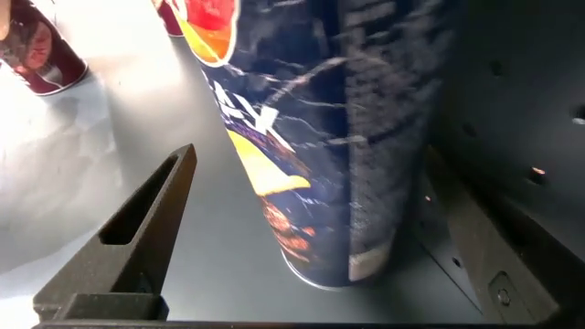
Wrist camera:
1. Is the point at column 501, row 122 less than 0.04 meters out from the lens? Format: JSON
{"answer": false}
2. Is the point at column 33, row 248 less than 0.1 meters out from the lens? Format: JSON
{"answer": false}
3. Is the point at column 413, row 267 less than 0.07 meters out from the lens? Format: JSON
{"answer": false}
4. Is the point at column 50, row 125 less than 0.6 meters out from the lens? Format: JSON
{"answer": true}
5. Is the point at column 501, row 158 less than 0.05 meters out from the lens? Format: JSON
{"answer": false}
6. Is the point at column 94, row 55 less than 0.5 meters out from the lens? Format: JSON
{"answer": true}
